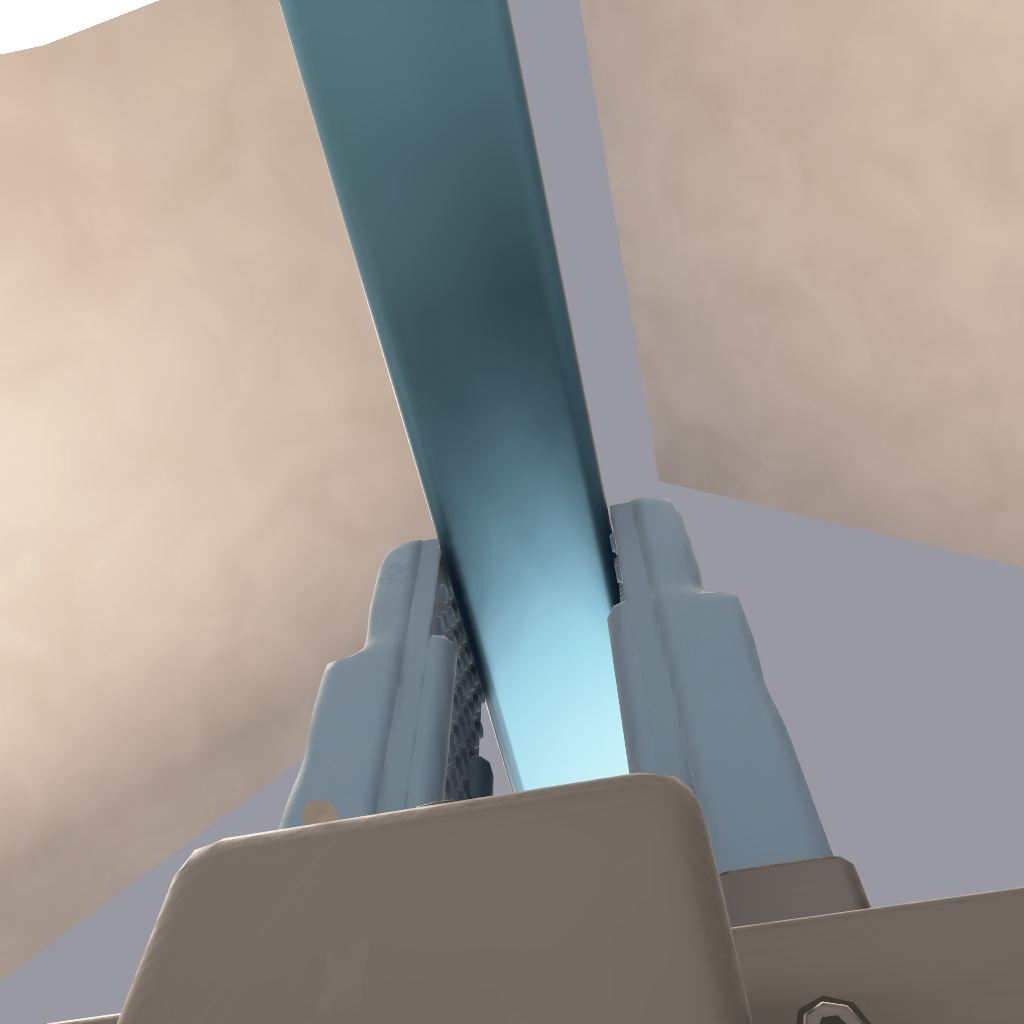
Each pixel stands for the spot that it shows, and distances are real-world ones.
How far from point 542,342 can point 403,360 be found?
0.062 feet

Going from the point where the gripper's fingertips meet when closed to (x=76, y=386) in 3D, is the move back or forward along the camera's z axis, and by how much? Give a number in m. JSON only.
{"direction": "forward", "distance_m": 2.503}

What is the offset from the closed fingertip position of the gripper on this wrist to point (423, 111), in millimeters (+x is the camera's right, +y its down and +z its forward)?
(-16, -61, -44)

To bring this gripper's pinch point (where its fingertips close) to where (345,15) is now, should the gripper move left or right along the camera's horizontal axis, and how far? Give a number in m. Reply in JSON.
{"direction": "left", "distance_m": 0.024}

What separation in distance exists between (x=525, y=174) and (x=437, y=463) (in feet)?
0.13

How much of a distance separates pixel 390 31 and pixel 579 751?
11.1 centimetres

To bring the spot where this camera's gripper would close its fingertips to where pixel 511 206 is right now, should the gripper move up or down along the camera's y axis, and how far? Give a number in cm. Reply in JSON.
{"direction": "up", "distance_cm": 5.1}

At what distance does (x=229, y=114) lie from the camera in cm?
279.3

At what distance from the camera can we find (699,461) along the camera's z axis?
444.1 centimetres

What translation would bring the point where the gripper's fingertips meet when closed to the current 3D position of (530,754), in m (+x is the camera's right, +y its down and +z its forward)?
(-0.002, 0.028, 0.004)

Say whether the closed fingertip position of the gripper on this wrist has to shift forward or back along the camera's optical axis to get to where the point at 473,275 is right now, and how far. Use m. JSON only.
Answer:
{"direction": "back", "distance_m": 0.035}

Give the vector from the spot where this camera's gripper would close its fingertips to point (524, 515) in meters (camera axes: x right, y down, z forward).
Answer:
(-0.003, -0.013, -0.018)

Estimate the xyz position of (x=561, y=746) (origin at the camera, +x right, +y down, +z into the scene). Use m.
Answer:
(0.008, 0.039, 0.160)

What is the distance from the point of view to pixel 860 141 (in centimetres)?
319.3

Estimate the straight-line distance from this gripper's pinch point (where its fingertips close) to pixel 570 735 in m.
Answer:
0.03

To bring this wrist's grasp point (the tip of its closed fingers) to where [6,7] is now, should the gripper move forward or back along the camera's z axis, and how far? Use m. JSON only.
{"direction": "forward", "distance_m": 0.470}

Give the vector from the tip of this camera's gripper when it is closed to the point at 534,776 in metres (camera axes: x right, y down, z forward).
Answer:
(-0.001, 0.032, 0.006)

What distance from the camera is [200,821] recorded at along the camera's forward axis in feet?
10.60

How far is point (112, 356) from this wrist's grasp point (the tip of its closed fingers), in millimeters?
2830

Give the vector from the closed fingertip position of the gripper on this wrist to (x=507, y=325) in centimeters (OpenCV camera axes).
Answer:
(-0.6, -3.8, -3.2)
